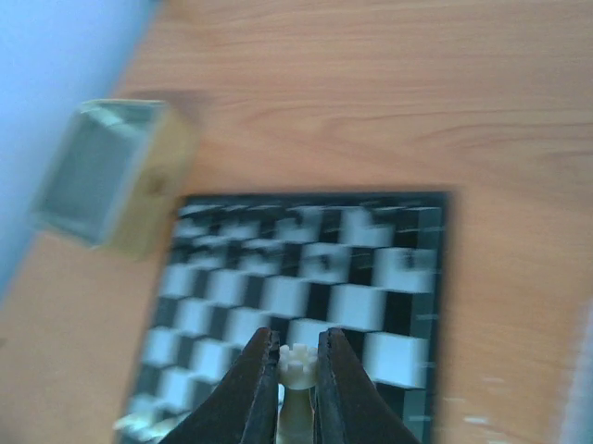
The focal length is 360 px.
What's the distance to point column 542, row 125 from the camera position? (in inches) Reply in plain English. I'd estimate 10.5 inches.
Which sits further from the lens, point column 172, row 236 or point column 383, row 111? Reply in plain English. Farther: point column 172, row 236
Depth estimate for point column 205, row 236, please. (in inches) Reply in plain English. Maybe 14.4 inches.
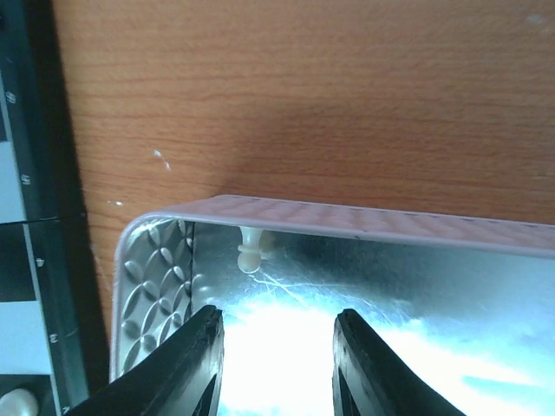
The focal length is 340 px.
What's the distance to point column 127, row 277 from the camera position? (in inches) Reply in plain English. I'd estimate 3.5 inches.
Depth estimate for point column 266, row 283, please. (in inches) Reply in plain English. Maybe 5.1 inches.
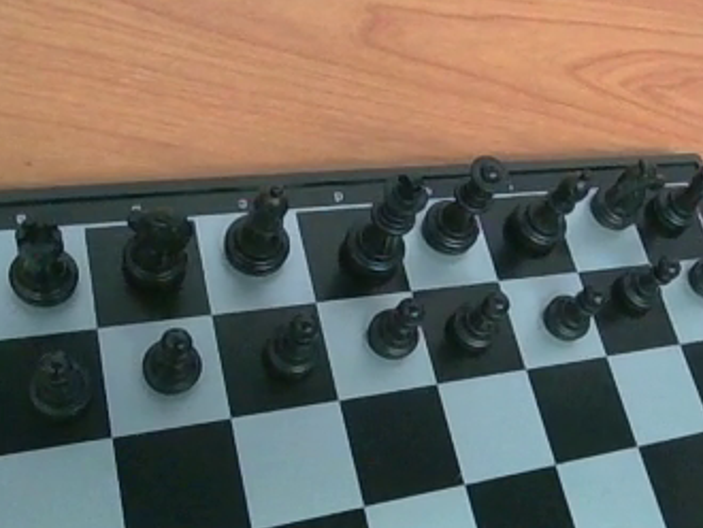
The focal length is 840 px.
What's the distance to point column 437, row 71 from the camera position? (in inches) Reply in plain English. I'd estimate 13.0 inches.
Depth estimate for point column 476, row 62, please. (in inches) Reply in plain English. Maybe 13.3 inches.
